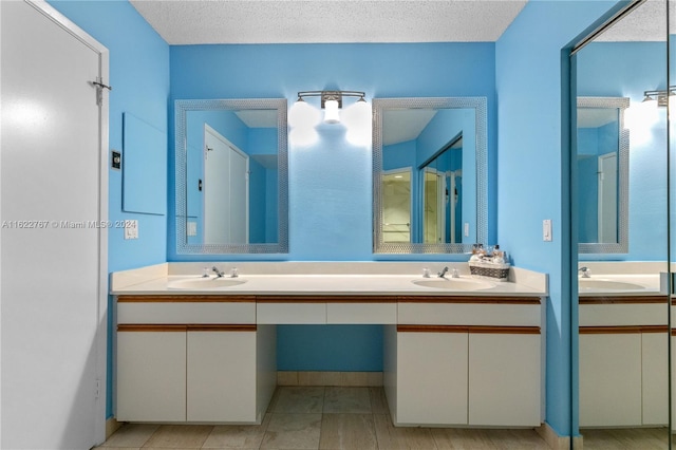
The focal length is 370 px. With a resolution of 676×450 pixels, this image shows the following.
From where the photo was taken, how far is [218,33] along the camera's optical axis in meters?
2.47

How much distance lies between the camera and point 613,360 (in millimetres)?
1589

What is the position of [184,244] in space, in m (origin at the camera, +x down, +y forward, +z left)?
(0.14, 2.59, 1.08)

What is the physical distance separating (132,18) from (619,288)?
113 inches

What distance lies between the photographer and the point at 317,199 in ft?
8.52

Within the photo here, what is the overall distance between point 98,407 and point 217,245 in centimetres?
113

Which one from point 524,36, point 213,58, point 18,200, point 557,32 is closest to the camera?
point 18,200

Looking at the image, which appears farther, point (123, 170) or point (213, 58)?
point (213, 58)

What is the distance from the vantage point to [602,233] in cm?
160

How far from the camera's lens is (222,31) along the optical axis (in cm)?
244

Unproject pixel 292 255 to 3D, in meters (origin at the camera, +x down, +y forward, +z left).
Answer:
(0.21, 2.60, 0.32)

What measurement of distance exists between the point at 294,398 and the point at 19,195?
1.86 meters

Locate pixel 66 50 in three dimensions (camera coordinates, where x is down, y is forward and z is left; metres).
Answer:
(-0.78, 1.64, 1.21)

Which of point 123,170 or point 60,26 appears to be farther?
point 123,170

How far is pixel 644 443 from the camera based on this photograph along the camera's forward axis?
4.63ft

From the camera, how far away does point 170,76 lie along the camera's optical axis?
2.63 meters

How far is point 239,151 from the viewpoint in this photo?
8.57 feet

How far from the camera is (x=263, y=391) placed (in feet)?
7.07

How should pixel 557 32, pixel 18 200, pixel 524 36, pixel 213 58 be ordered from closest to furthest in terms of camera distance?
pixel 18 200 → pixel 557 32 → pixel 524 36 → pixel 213 58

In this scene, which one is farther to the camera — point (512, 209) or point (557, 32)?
point (512, 209)

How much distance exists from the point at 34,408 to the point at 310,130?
2070mm

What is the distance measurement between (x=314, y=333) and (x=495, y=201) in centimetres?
159

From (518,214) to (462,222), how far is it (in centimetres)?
40
